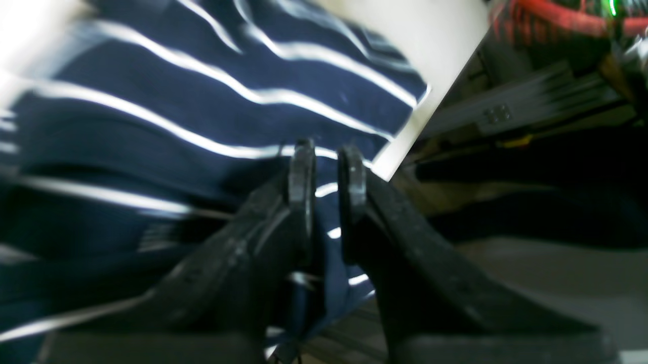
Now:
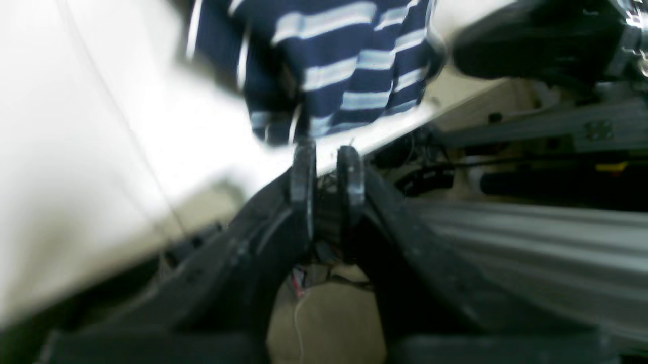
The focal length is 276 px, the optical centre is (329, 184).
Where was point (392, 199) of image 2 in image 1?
on the gripper
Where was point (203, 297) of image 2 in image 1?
on the gripper
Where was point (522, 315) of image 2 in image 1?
on the gripper
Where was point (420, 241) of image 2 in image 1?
on the gripper
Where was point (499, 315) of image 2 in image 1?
on the gripper
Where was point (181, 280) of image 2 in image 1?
on the gripper
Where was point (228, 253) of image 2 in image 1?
on the gripper
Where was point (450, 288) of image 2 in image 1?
on the gripper
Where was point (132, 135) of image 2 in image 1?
out of view
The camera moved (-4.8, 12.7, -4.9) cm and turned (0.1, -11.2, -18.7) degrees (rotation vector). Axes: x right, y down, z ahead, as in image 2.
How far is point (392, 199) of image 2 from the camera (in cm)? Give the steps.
Same point in image 1: it moves with the camera, so can't triangulate
Depth by eye: about 8.4 cm
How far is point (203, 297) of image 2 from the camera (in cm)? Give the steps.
Same point in image 1: it moves with the camera, so can't triangulate
Depth by eye: about 5.4 cm
